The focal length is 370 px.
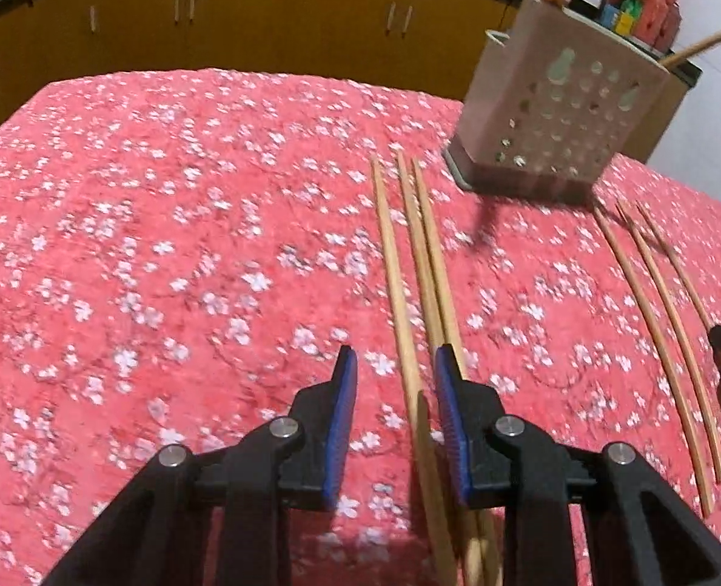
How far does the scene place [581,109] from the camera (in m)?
0.195

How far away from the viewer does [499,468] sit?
0.065 m

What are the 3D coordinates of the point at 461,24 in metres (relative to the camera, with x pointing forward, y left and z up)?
(1.044, -0.340, 0.957)

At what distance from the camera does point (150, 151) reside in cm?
22.1

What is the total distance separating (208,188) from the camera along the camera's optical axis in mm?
207

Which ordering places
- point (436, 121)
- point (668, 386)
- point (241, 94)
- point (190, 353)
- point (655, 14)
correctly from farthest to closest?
point (655, 14) → point (436, 121) → point (241, 94) → point (668, 386) → point (190, 353)

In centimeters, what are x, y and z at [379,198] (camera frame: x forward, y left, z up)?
(22.5, -1.2, 5.8)

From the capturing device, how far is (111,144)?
220 mm

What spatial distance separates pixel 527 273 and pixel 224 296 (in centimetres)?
17.0

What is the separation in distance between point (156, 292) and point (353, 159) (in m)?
0.159

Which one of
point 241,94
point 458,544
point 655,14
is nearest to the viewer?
point 458,544

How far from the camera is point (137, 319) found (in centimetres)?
14.9

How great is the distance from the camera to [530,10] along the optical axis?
144 millimetres

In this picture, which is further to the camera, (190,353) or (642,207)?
(642,207)

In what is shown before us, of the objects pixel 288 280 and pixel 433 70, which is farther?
pixel 433 70

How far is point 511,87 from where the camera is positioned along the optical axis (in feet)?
0.608

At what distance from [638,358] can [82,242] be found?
0.336 metres

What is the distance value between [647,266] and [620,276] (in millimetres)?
53

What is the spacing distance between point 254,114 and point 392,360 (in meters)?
0.225

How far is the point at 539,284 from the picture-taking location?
20.6 centimetres

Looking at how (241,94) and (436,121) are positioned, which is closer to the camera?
(241,94)

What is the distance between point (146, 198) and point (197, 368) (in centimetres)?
11.8

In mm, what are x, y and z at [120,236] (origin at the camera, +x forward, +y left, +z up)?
(174, 134, 28)
